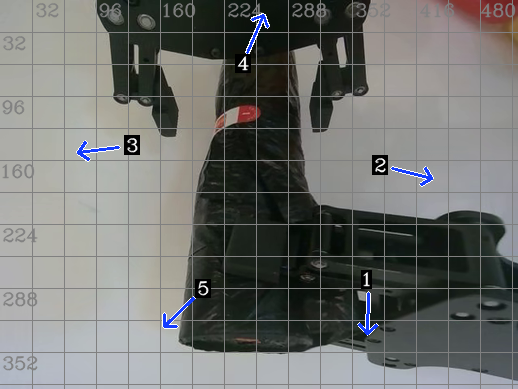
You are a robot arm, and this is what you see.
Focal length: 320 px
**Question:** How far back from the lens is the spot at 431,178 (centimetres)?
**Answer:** 27.8

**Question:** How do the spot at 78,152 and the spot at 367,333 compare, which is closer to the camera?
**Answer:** spot at 367,333

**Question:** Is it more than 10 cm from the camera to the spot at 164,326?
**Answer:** Yes

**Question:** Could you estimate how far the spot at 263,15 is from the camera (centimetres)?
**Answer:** 9.9

